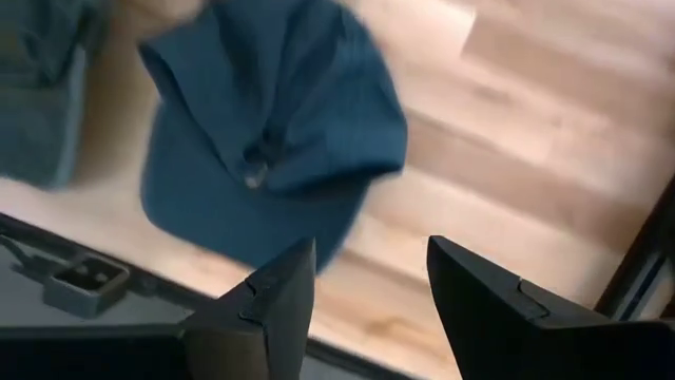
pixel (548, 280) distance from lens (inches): 11.9
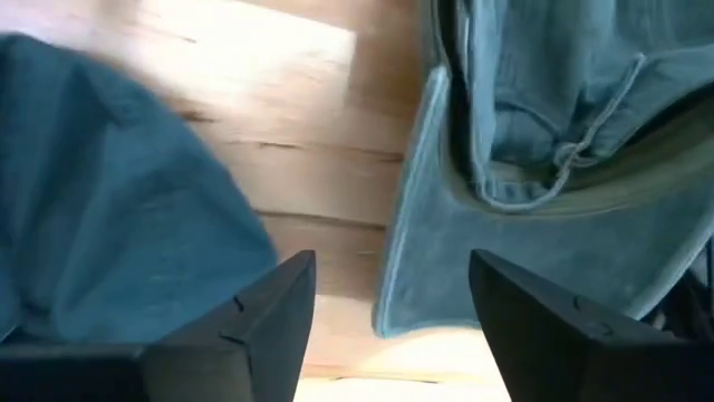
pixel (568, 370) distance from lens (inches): 2.5
